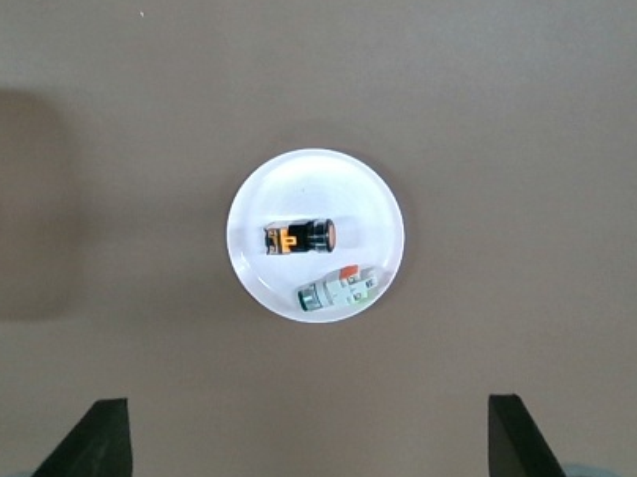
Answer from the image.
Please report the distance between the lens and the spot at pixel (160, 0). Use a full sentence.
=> Relative to the camera, the spot at pixel (160, 0) sits at a depth of 618mm.
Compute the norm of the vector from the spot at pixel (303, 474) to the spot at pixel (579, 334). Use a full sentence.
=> The segment joining the spot at pixel (303, 474) and the spot at pixel (579, 334) has a length of 346mm.
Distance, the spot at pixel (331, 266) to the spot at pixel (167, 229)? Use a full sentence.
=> The 3D distance between the spot at pixel (331, 266) and the spot at pixel (167, 229) comes to 183mm.
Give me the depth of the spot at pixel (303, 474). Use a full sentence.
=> In camera coordinates, the spot at pixel (303, 474) has a depth of 718mm.
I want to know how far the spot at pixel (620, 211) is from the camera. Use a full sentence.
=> The estimated depth of the spot at pixel (620, 211) from the camera is 617mm.
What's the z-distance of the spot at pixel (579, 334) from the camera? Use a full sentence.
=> The estimated depth of the spot at pixel (579, 334) from the camera is 650mm.
